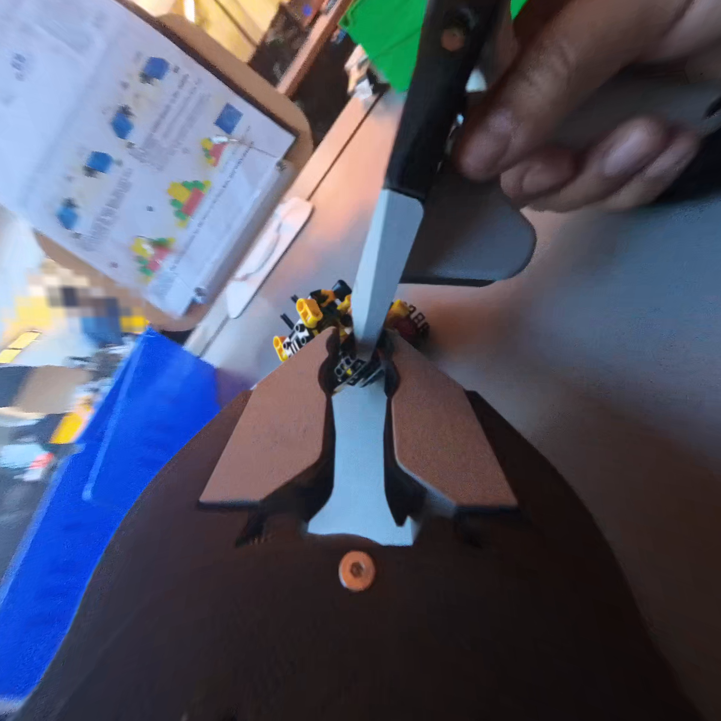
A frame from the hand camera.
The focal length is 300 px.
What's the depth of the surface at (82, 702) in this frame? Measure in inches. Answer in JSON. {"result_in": 1.5}
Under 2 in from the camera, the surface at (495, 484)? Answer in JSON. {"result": false}
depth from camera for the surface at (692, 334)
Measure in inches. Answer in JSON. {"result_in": 4.1}
